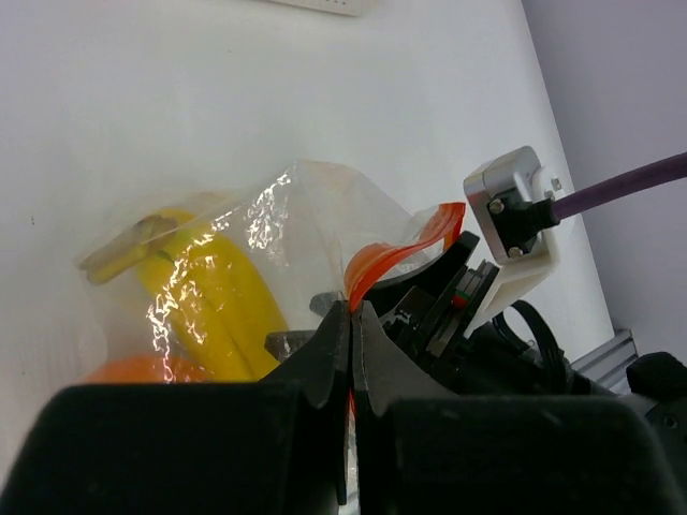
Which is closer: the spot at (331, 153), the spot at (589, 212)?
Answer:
The spot at (331, 153)
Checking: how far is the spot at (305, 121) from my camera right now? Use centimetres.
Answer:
42.0cm
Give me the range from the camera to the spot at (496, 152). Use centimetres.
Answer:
59.6cm
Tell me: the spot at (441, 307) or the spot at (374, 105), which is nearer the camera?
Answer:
The spot at (441, 307)
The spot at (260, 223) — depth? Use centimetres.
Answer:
37.0cm
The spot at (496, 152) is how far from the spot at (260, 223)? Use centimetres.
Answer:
38.6cm
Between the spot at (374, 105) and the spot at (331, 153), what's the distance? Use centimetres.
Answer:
9.5cm
